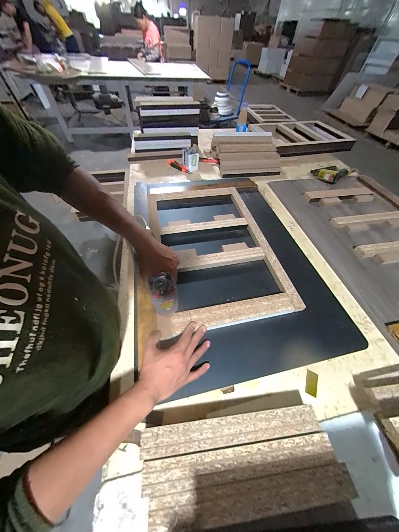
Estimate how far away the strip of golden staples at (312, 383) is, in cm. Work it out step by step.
Edges: (312, 371), (310, 396)
Real size ≈ 5.4 cm
Size in the image = sqrt((312 - 310)^2 + (396 - 371)^2) = 25 px
Focal length ≈ 180 px
Depth = focal length * real size / size in the image = 180 * 5.4 / 25 = 38.9 cm
